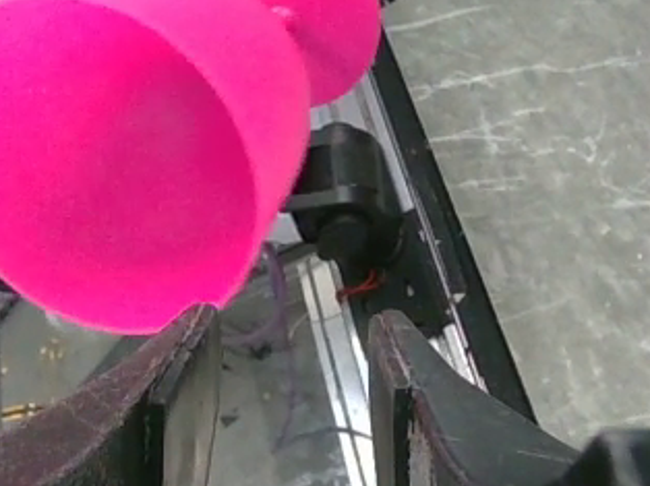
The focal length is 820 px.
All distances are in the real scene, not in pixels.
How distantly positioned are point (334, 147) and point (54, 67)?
417 millimetres

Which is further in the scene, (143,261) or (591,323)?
(591,323)

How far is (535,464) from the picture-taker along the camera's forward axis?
0.249ft

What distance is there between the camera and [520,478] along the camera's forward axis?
7.1 centimetres

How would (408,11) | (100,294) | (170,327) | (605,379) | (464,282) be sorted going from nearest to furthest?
(170,327)
(100,294)
(605,379)
(464,282)
(408,11)

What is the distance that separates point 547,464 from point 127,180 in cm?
16.1

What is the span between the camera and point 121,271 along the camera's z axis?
20.5 centimetres

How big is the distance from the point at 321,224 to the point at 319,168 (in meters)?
0.04

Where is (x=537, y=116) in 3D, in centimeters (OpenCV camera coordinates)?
(18.2, -10.9, 69.7)

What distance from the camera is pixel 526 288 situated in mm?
644

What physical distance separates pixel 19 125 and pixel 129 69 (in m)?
0.03

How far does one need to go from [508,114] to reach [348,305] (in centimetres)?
21.7

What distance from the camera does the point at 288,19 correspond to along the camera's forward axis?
0.32 m

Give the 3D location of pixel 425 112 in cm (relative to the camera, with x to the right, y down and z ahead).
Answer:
(9.2, -12.1, 75.0)

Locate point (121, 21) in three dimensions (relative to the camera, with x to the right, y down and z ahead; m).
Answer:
(-0.049, -0.054, 0.195)

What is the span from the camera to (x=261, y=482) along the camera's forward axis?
68.4cm

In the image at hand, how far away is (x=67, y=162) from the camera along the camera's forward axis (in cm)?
21.3

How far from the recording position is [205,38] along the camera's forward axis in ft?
0.57

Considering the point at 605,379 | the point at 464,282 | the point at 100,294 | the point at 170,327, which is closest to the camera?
the point at 170,327

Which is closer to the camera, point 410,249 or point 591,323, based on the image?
point 591,323

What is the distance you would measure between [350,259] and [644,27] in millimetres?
320

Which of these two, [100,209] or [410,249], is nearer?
[100,209]

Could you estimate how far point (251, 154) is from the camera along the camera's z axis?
16.8 centimetres
